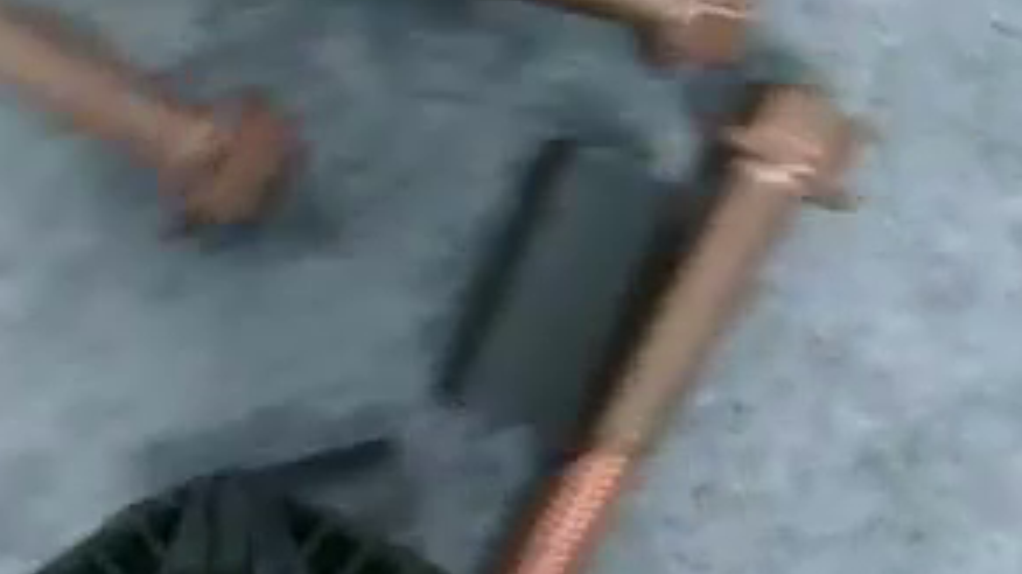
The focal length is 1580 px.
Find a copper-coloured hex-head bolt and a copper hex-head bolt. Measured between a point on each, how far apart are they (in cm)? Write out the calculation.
Copper-coloured hex-head bolt: pixel (225, 155), depth: about 18.4 cm
Copper hex-head bolt: pixel (799, 145), depth: about 18.5 cm
Gap across the image: about 6.7 cm
Depth gap = 18.5 - 18.4 = 0.1 cm
Total distance = sqrt(gap across the image^2 + depth gap^2) = sqrt(6.7^2 + 0.1^2) = 6.7 cm
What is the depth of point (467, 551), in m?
0.198
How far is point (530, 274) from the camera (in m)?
0.184
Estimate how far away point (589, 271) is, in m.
0.184
